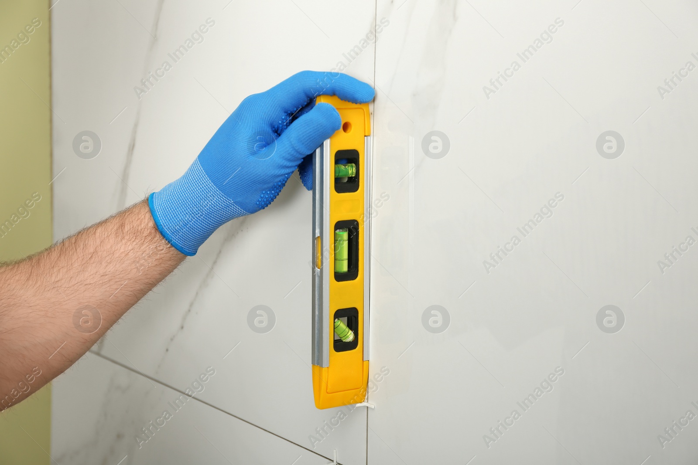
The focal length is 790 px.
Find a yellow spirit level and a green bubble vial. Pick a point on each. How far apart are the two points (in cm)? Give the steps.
Yellow spirit level: at (342, 259), depth ≈ 57.9 cm
Green bubble vial: at (341, 250), depth ≈ 57.8 cm
Gap in the image plane ≈ 0.6 cm
Depth gap = 57.9 - 57.8 = 0.1 cm
Total distance = √(gap in the image plane² + depth gap²) = √(0.6² + 0.1²) = 0.6 cm
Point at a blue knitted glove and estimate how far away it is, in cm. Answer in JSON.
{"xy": [253, 157], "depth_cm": 59.5}
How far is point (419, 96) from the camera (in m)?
0.547
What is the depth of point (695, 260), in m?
0.461
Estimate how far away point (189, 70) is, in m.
0.732
